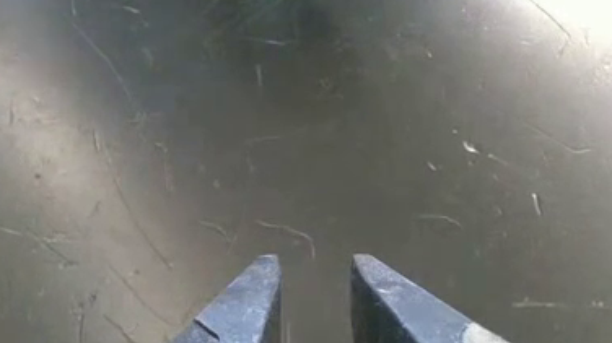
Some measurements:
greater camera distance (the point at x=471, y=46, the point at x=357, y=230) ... point at x=471, y=46
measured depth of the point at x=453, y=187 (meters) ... 0.211
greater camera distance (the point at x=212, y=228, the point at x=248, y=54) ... point at x=248, y=54
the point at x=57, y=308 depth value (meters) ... 0.201
